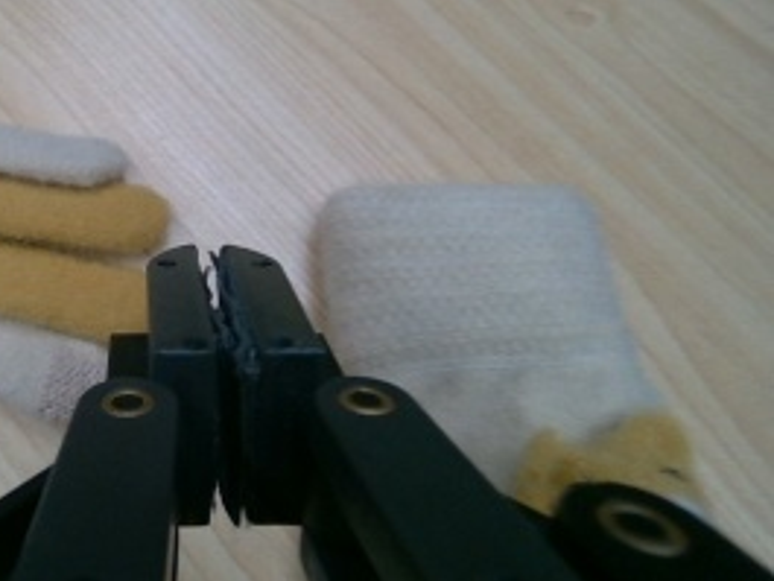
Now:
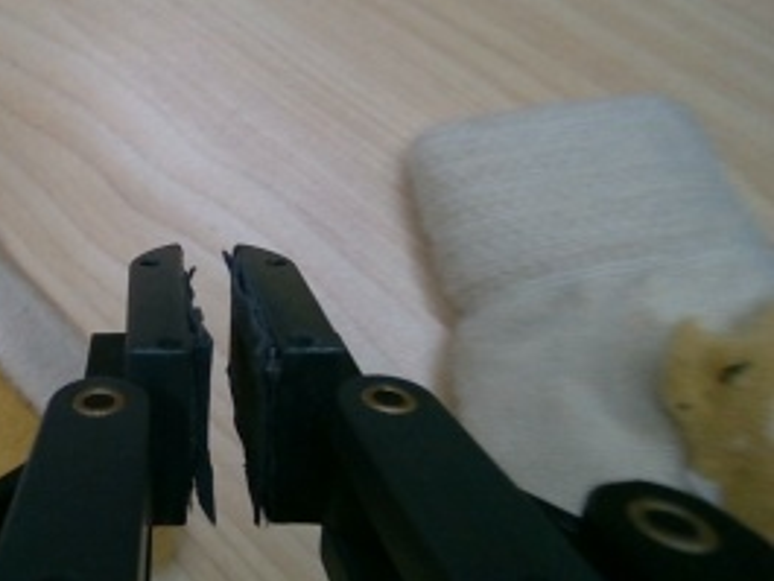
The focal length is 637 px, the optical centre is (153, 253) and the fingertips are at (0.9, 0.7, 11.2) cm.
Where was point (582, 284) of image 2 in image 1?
[461, 374]
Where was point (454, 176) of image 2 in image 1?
[360, 245]
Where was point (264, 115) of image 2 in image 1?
[188, 146]
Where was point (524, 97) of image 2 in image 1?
[445, 165]
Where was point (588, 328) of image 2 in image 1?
[459, 419]
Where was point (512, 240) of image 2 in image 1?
[403, 320]
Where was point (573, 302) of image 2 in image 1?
[450, 391]
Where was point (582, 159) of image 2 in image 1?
[483, 246]
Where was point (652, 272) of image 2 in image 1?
[528, 371]
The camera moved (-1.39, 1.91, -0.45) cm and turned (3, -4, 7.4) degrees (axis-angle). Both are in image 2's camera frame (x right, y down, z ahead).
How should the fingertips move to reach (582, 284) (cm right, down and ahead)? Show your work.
Match in image 1: (461, 374)
Lens distortion: small
Without the rotation = (461, 374) rotated by (-3, 4, -7.4) degrees = (537, 368)
Shift in y = 368 - 284 = 84 px
Pixels from centre = 368 - 253 = 115 px
Depth = (focal length · move down - pixels from centre · move ahead) / shift = (637 · 1.91 - 115 · (-0.45)) / 84 = (1216.67 - (-51.75)) / 84 = 1268.42 / 84 = 15.1 cm
Right of the camera = (x - centre x) · depth / focal length = (582 - 153) · 15.1 / 637 = 10.2 cm
Down from the camera = (y - centre y) · depth / focal length = (284 - 253) · 15.1 / 637 = 0.7 cm
Offset = (right, down, depth) - fingertips = (10.2, 0.7, 15.1) - (0.9, 0.7, 11.2) = (9.3, 0.0, 3.9) cm
If I closed now, would that point be between the fingertips? no
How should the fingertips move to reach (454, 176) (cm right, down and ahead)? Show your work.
Match in image 1: (360, 245)
Lens distortion: small
Without the rotation = (360, 245) rotated by (-3, 4, -7.4) degrees = (410, 248)
Shift in y = 248 - 176 = 72 px
Pixels from centre = 248 - 253 = -5 px
Depth = (focal length · move down - pixels from centre · move ahead) / shift = (637 · 1.91 - (-5) · (-0.45)) / 72 = (1216.67 - 2.25) / 72 = 1214.42 / 72 = 16.9 cm
Right of the camera = (x - centre x) · depth / focal length = (454 - 153) · 16.9 / 637 = 8.0 cm
Down from the camera = (y - centre y) · depth / focal length = (176 - 253) · 16.9 / 637 = -2.0 cm
Offset = (right, down, depth) - fingertips = (8.0, -2.0, 16.9) - (0.9, 0.7, 11.2) = (7.1, -2.7, 5.7) cm
If I closed now, would that point be between the fingertips? no
